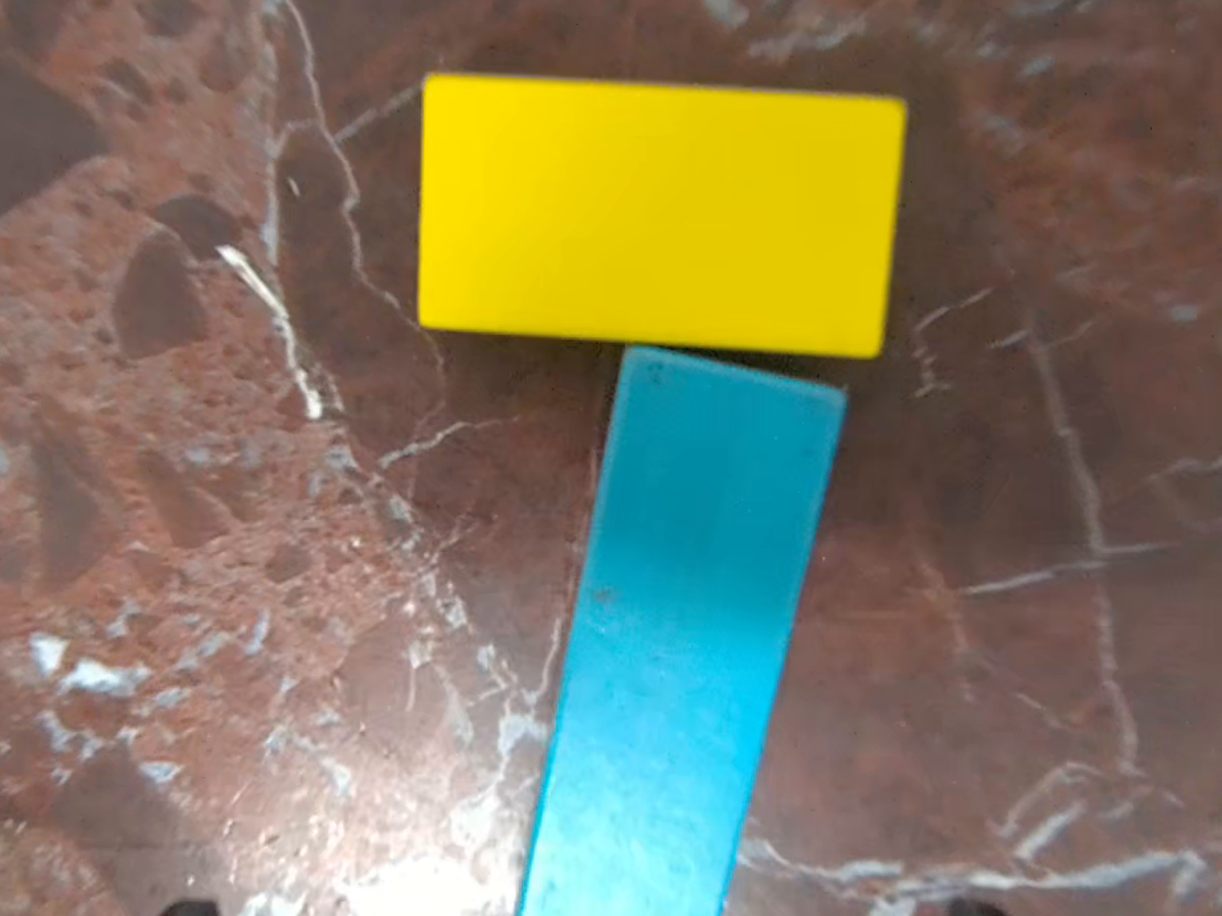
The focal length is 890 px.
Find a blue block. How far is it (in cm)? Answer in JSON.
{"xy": [723, 433], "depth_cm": 11.7}
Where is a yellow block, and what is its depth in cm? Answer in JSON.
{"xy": [625, 212], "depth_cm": 11.3}
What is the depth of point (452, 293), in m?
0.117
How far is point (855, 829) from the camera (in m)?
0.141
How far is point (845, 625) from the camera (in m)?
0.136
